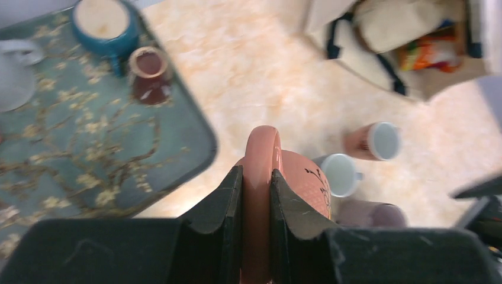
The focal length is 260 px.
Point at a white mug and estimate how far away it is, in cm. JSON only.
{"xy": [15, 71], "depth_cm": 31.8}
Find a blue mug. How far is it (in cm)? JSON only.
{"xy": [103, 21], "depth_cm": 33.3}
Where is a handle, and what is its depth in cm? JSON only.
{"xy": [258, 148], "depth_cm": 12.9}
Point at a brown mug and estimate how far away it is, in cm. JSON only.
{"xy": [150, 74], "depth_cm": 32.4}
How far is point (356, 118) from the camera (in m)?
0.531
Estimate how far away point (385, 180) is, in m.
0.539
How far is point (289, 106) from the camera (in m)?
0.484
